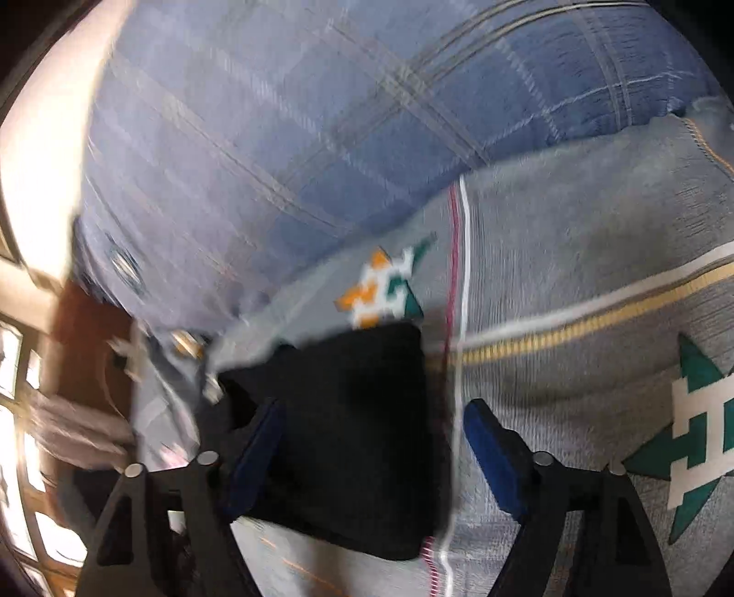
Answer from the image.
**Question:** Tell me the distance from the viewpoint to the grey patterned bedcover at (573, 256). (Unit: centimeters)
**Answer:** Approximately 13.0 cm.

